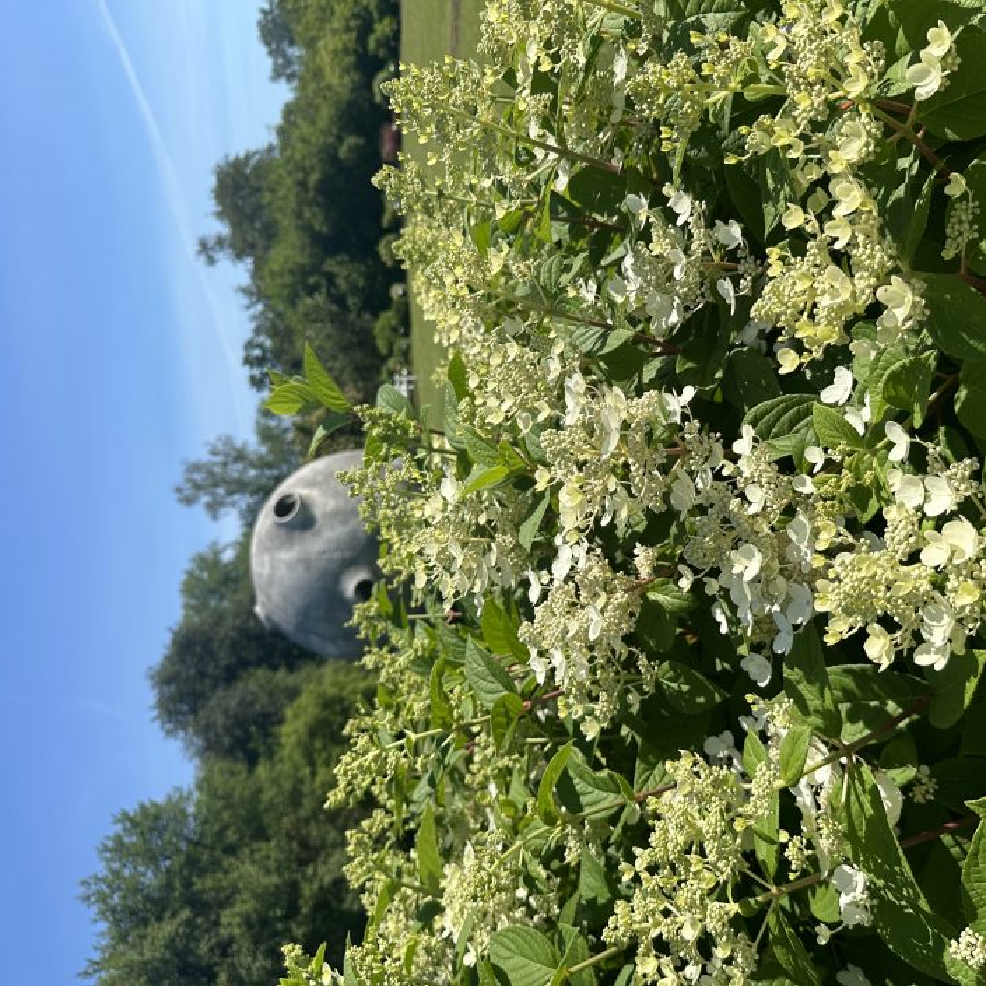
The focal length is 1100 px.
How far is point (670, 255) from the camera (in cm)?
74.1
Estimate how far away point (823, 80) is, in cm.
59.5
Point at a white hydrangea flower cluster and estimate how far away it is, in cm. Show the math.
Pixel: (688, 880)
Edge pixels: (677, 981), (705, 762)
Size in the image = sqrt((705 - 677)**2 + (981 - 762)**2) = 221 px
Actual size ~ 14.2 cm
Distance = focal length * actual size / size in the image = 1100 * 14.2 / 221 = 70.7 cm
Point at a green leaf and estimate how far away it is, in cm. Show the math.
Pixel: (892, 883)
Edge pixels: (845, 776), (940, 975)
Size in the image = sqrt((940 - 845)**2 + (975 - 776)**2) = 221 px
Actual size ~ 12.7 cm
Distance = focal length * actual size / size in the image = 1100 * 12.7 / 221 = 63.2 cm
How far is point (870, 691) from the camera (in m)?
0.663
